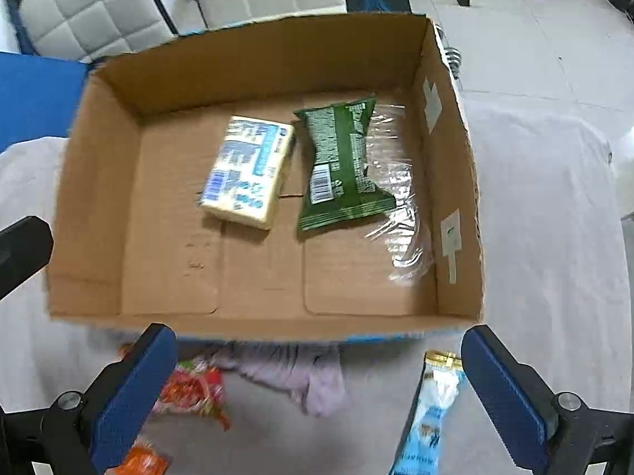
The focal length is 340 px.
> What's the spatial distance between the yellow-and-blue packet at (x=246, y=175) and the lilac cloth at (x=293, y=371)?
approx 0.173 metres
> What's the spatial distance between the orange packet at (x=144, y=466) and the green packet at (x=340, y=162)?
approx 0.347 metres
> What's the spatial distance between the red snack packet at (x=192, y=389) and the light blue wrapper at (x=424, y=434)?
approx 0.212 metres
> Figure out the length of the yellow-and-blue packet at (x=246, y=175).
Probably 0.095 metres.
